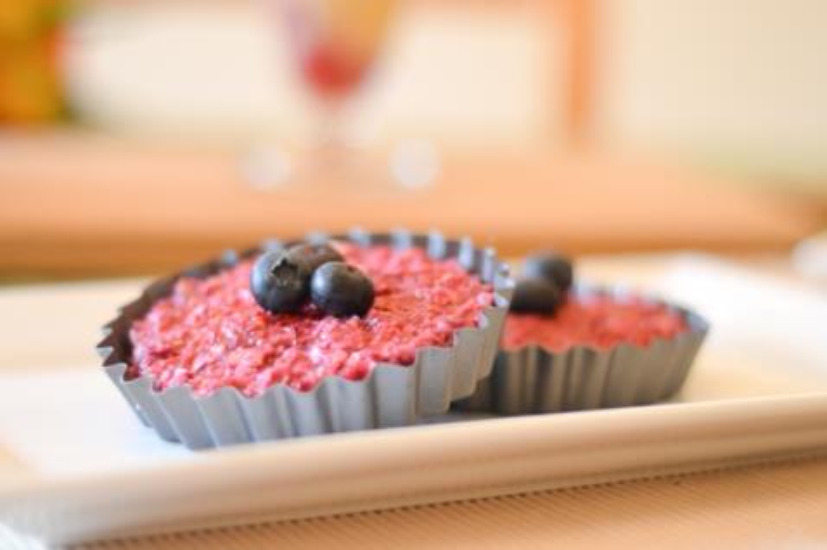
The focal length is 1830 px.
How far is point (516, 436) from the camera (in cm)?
39.2
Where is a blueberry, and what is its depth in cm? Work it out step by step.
Position in the image: (341, 289)
Edges: (310, 279), (372, 301)
Apparent span = √((372 − 310)² + (301 − 279)²) = 66 px
Real span ≈ 1.6 cm
Depth = focal length × real span / apparent span = 1830 × 1.6 / 66 = 44.4 cm
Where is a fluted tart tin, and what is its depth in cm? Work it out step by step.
Position in the image: (333, 390)
Edges: (128, 400), (499, 331)
Apparent span = √((499 − 128)² + (400 − 331)²) = 377 px
Real span ≈ 8.6 cm
Depth = focal length × real span / apparent span = 1830 × 8.6 / 377 = 41.7 cm
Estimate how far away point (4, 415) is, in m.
0.45
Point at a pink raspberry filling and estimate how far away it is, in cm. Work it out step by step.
Position in the image: (310, 338)
Edges: (134, 351), (490, 296)
Apparent span = √((490 − 134)² + (351 − 296)²) = 360 px
Real span ≈ 8.6 cm
Depth = focal length × real span / apparent span = 1830 × 8.6 / 360 = 43.7 cm
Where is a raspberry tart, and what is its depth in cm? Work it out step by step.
Position in the image: (310, 339)
Edges: (106, 370), (507, 305)
Apparent span = √((507 − 106)² + (370 − 305)²) = 406 px
Real span ≈ 9.6 cm
Depth = focal length × real span / apparent span = 1830 × 9.6 / 406 = 43.3 cm
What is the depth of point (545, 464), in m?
0.40
